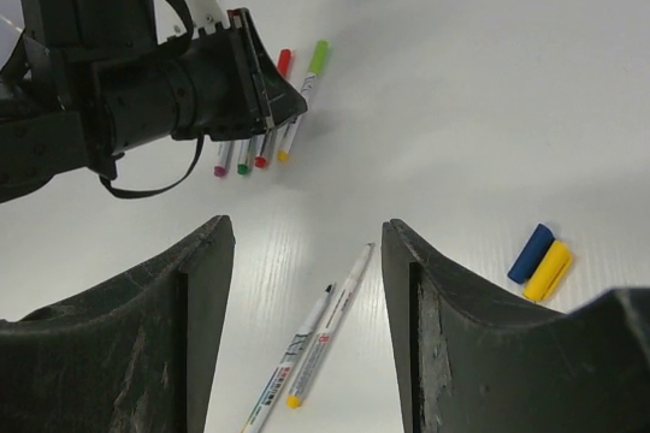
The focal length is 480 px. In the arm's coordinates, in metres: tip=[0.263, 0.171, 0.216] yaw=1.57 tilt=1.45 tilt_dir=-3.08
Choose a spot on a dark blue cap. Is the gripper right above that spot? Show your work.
Dark blue cap: at (542, 237)
Spot straight below the gripper: (465, 347)
Gap right in the picture ≈ 0.062 m
Gap up in the picture ≈ 0.062 m
Picture right, in the arm's axes = (cos(yaw), sin(yaw)) = (cos(1.57), sin(1.57)) = (0.001, 1.000)
Picture up, in the arm's axes = (-sin(yaw), cos(yaw)) = (-1.000, 0.001)
Move = gap right * picture right + gap up * picture up = 0.062 * (0.001, 1.000) + 0.062 * (-1.000, 0.001) = (-0.062, 0.062) m
Target = tip + move = (0.263, 0.171) + (-0.062, 0.062) = (0.201, 0.233) m
Distance to move = sqrt((-0.062)^2 + 0.062^2) = 0.088 m
Lined up (within 0.02 m)? 0.088 >= 0.02, so no
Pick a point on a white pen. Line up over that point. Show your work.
White pen: at (318, 351)
Spot straight below the gripper: (465, 347)
Gap right in the picture ≈ -0.103 m
Gap up in the picture ≈ 0.005 m
Picture right, in the arm's axes = (cos(yaw), sin(yaw)) = (cos(1.57), sin(1.57)) = (0.001, 1.000)
Picture up, in the arm's axes = (-sin(yaw), cos(yaw)) = (-1.000, 0.001)
Move = gap right * picture right + gap up * picture up = -0.103 * (0.001, 1.000) + 0.005 * (-1.000, 0.001) = (-0.005, -0.103) m
Target = tip + move = (0.263, 0.171) + (-0.005, -0.103) = (0.258, 0.068) m
Distance to move = sqrt((-0.005)^2 + (-0.103)^2) = 0.103 m
Lined up before moving (within 0.02 m)? 0.103 >= 0.02, so no
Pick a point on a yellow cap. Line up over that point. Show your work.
Yellow cap: at (559, 259)
Spot straight below the gripper: (465, 347)
Gap right in the picture ≈ 0.068 m
Gap up in the picture ≈ 0.046 m
Picture right, in the arm's axes = (cos(yaw), sin(yaw)) = (cos(1.57), sin(1.57)) = (0.001, 1.000)
Picture up, in the arm's axes = (-sin(yaw), cos(yaw)) = (-1.000, 0.001)
Move = gap right * picture right + gap up * picture up = 0.068 * (0.001, 1.000) + 0.046 * (-1.000, 0.001) = (-0.046, 0.068) m
Target = tip + move = (0.263, 0.171) + (-0.046, 0.068) = (0.217, 0.239) m
Distance to move = sqrt((-0.046)^2 + 0.068^2) = 0.082 m
Lined up before moving (within 0.02 m)? 0.082 >= 0.02, so no
